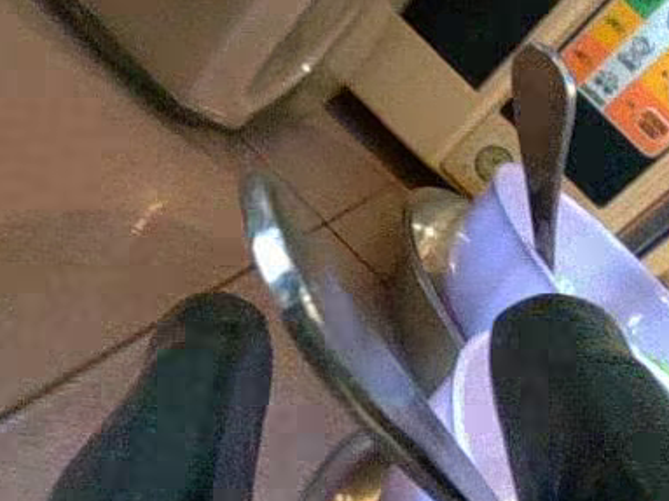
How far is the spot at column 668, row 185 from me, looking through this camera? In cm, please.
Maybe 33.7 centimetres.
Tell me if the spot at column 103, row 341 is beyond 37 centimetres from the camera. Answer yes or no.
no
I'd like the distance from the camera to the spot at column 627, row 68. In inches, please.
Estimated at 12.9 inches.
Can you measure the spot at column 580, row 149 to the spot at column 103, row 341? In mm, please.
Around 255 millimetres.
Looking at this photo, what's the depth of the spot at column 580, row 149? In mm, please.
343 millimetres.
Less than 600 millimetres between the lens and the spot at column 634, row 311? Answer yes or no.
yes
